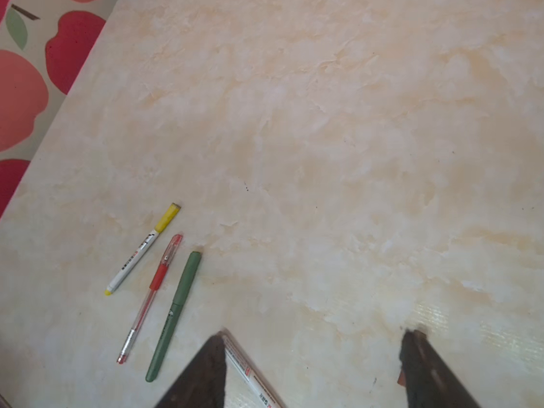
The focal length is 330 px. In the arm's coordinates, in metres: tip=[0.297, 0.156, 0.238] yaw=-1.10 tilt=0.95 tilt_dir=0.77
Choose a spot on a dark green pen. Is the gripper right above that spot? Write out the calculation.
Dark green pen: pixel (190, 269)
Where the gripper would land: (409, 331)
Offset right in the image ≈ -0.246 m
Offset up in the image ≈ 0.063 m
Image right, in the arm's axes = (cos(yaw), sin(yaw)) = (cos(-1.10), sin(-1.10)) = (0.454, -0.891)
Image up, in the arm's axes = (-sin(yaw), cos(yaw)) = (0.891, 0.454)
Move = offset right × image right + offset up × image up = -0.246 × (0.454, -0.891) + 0.063 × (0.891, 0.454) = (-0.056, 0.248) m
Goal = tip + move = (0.297, 0.156) + (-0.056, 0.248) = (0.241, 0.404) m
Distance to move = √((-0.056)² + 0.248²) = 0.254 m
Lined up (within 0.02 m)? 0.254 ≥ 0.02, so no
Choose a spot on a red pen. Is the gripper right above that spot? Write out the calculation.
Red pen: pixel (174, 242)
Where the gripper would land: (409, 331)
Offset right in the image ≈ -0.281 m
Offset up in the image ≈ 0.096 m
Image right, in the arm's axes = (cos(yaw), sin(yaw)) = (cos(-1.10), sin(-1.10)) = (0.454, -0.891)
Image up, in the arm's axes = (-sin(yaw), cos(yaw)) = (0.891, 0.454)
Move = offset right × image right + offset up × image up = -0.281 × (0.454, -0.891) + 0.096 × (0.891, 0.454) = (-0.042, 0.294) m
Goal = tip + move = (0.297, 0.156) + (-0.042, 0.294) = (0.255, 0.450) m
Distance to move = √((-0.042)² + 0.294²) = 0.297 m
Lined up (within 0.02 m)? 0.297 ≥ 0.02, so no
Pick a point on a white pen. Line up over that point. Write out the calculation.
White pen: pixel (174, 208)
Where the gripper would land: (409, 331)
Offset right in the image ≈ -0.287 m
Offset up in the image ≈ 0.139 m
Image right, in the arm's axes = (cos(yaw), sin(yaw)) = (cos(-1.10), sin(-1.10)) = (0.454, -0.891)
Image up, in the arm's axes = (-sin(yaw), cos(yaw)) = (0.891, 0.454)
Move = offset right × image right + offset up × image up = -0.287 × (0.454, -0.891) + 0.139 × (0.891, 0.454) = (-0.006, 0.319) m
Goal = tip + move = (0.297, 0.156) + (-0.006, 0.319) = (0.291, 0.475) m
Distance to move = √((-0.006)² + 0.319²) = 0.319 m
Lined up before the move (within 0.02 m)? 0.319 ≥ 0.02, so no
